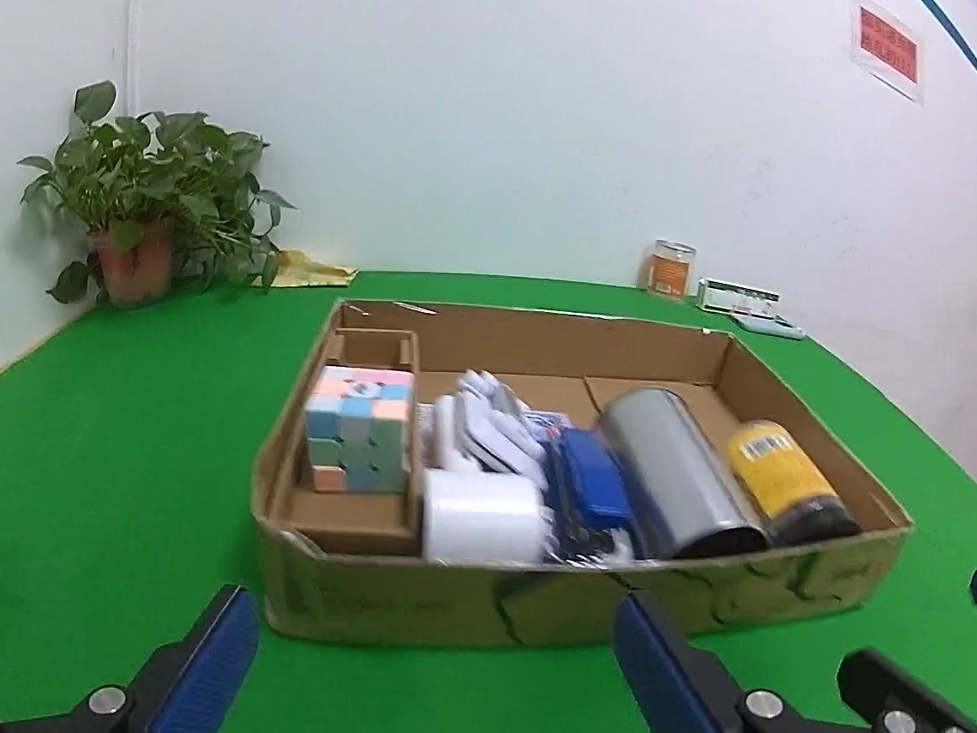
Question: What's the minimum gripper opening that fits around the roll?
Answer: approximately 0.060 meters

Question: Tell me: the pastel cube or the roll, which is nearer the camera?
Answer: the roll

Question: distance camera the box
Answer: approximately 0.268 meters

